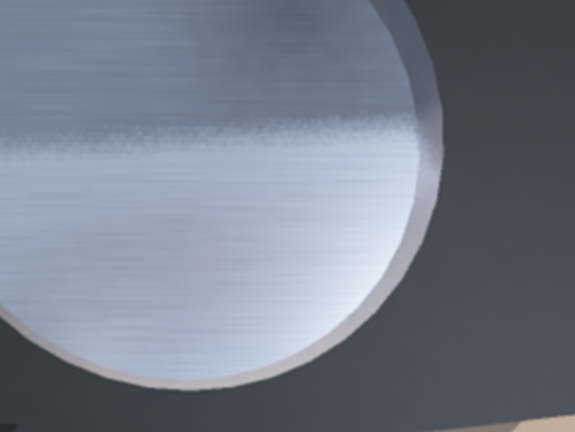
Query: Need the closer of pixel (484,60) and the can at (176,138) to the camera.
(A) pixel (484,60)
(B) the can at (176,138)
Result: (B) the can at (176,138)
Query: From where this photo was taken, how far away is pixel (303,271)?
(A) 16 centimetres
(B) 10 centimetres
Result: (B) 10 centimetres
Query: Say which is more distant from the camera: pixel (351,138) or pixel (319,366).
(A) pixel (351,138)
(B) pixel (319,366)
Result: (B) pixel (319,366)
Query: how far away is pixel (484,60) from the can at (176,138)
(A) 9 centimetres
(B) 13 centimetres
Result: (B) 13 centimetres
